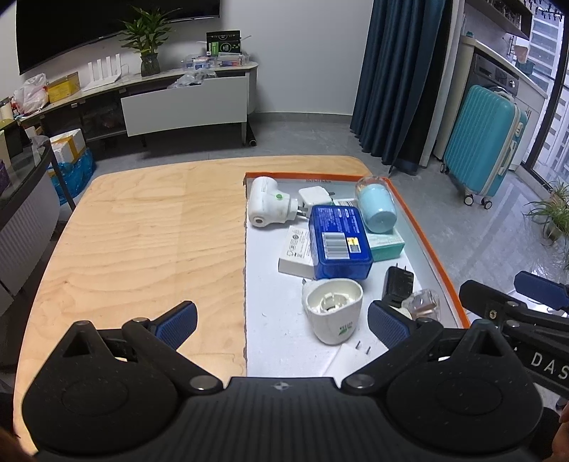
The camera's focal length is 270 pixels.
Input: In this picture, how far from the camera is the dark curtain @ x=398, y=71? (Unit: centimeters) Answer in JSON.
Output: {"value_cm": 104.9}
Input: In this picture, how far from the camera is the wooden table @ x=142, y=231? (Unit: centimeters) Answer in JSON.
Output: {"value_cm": 33.0}
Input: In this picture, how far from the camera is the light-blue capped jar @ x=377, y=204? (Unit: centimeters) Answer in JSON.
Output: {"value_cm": 30.5}
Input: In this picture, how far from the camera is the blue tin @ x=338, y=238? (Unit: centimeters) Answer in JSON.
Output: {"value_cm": 26.8}
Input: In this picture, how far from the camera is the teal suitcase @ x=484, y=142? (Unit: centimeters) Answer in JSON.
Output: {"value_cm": 98.1}
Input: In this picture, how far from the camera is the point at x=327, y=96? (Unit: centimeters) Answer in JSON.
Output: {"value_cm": 158.8}
